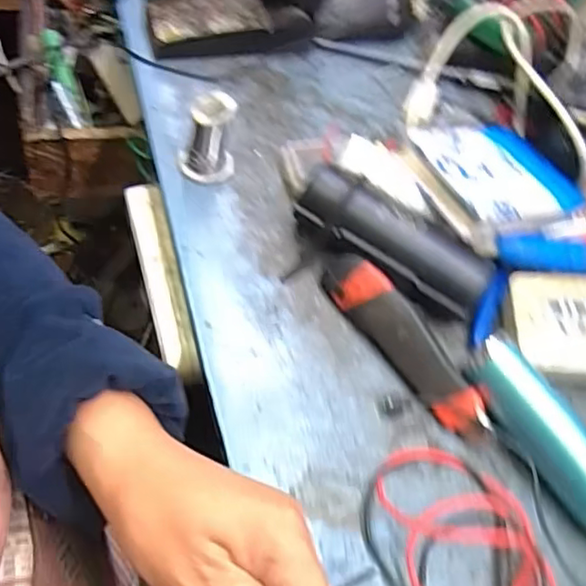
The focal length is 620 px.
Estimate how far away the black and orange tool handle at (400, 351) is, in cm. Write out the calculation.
Endpoints: (331, 258), (483, 430)
Real size ≈ 16.1 cm
Size in the image = sqrt((483 - 331)^2 + (430 - 258)^2) = 230 px
Depth = focal length * real size / size in the image = 620 * 16.1 / 230 = 43.4 cm
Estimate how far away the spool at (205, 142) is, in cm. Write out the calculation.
Endpoints: (212, 89), (204, 184)
Real size ≈ 7.7 cm
Size in the image = sqrt((212 - 204)^2 + (184 - 89)^2) = 95 px
Depth = focal length * real size / size in the image = 620 * 7.7 / 95 = 50.3 cm
